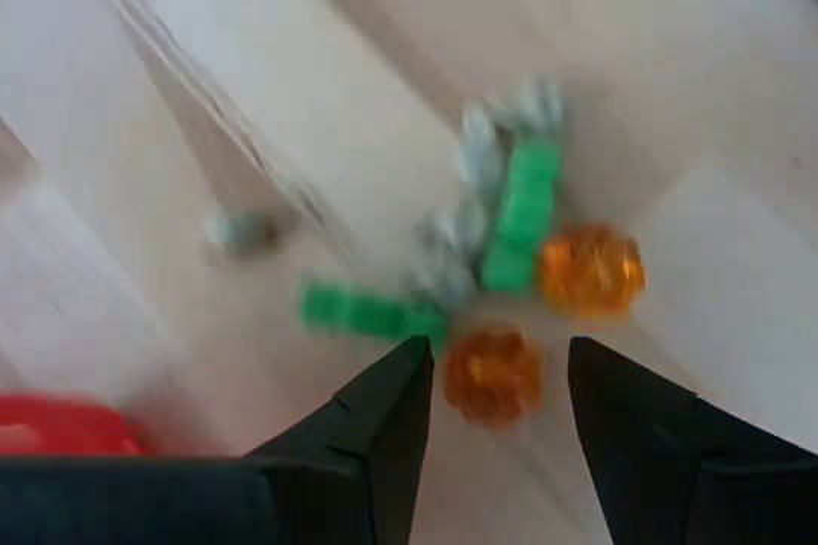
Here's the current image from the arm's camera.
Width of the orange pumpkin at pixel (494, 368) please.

0.022 m.

